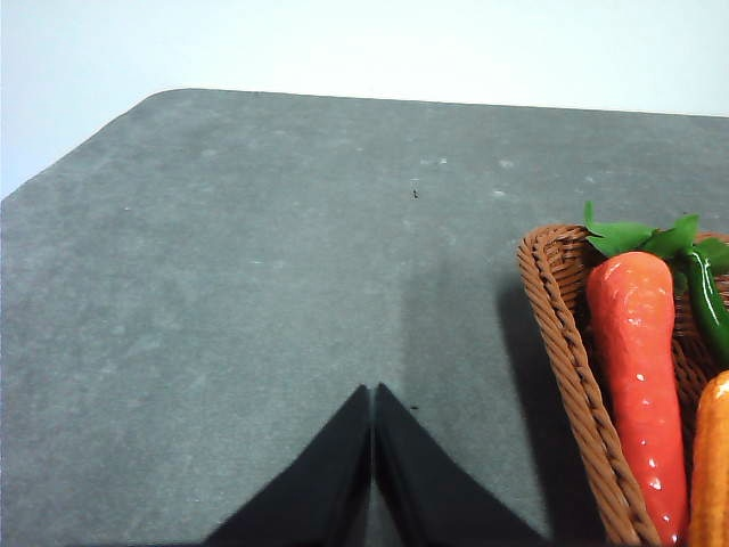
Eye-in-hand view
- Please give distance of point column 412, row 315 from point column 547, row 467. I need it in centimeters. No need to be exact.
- 13 centimeters.
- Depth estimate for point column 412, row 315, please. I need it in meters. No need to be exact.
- 0.34 meters.
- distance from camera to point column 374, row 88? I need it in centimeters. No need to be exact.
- 73 centimeters.
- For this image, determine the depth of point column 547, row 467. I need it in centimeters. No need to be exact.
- 25 centimeters.
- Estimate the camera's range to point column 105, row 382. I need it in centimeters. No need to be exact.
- 28 centimeters.
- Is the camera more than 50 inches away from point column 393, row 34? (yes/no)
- No.
